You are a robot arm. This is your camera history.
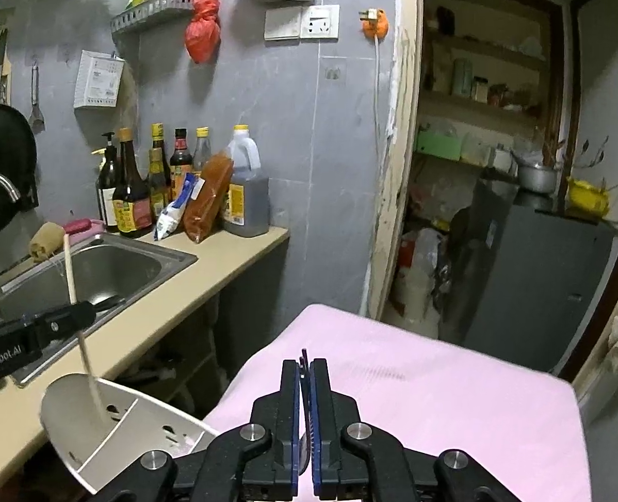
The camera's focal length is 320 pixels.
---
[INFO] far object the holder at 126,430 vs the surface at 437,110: The surface at 437,110.
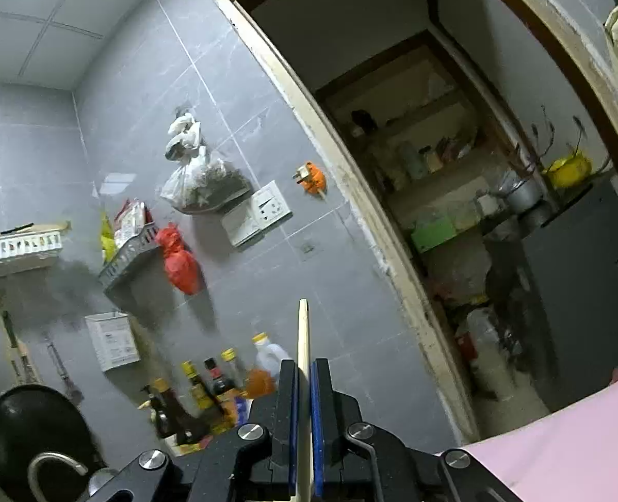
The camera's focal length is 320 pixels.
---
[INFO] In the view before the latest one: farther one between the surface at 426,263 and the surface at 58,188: The surface at 426,263.
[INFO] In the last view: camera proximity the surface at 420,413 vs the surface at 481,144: The surface at 420,413.
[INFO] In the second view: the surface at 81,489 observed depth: 44.1 cm.
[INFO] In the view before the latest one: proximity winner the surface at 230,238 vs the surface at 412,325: The surface at 230,238.
